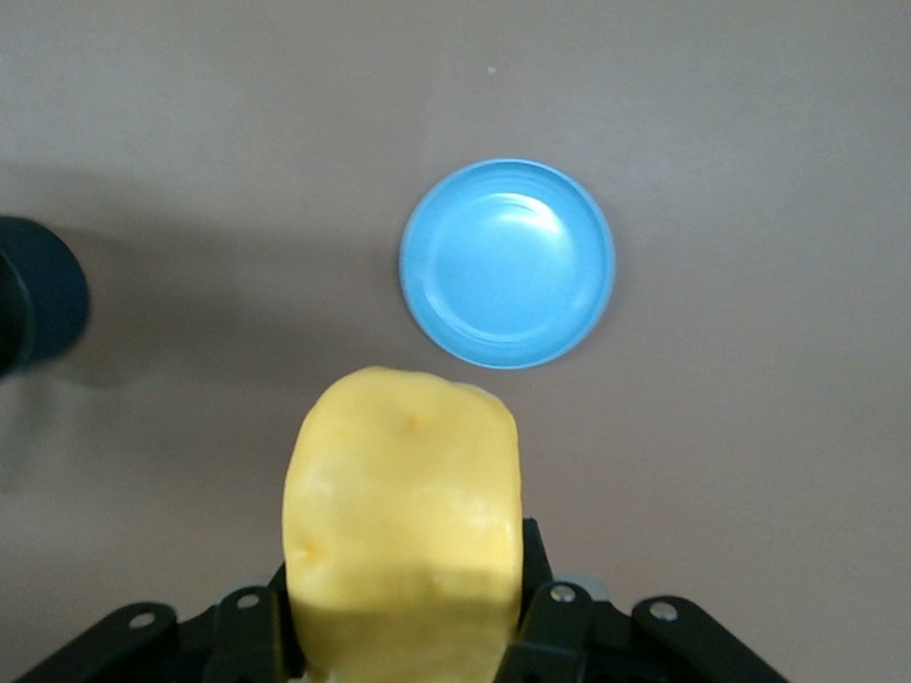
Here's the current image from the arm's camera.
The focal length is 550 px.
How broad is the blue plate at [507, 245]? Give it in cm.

Best guess: 20.0 centimeters.

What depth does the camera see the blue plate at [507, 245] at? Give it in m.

About 0.527 meters from the camera.

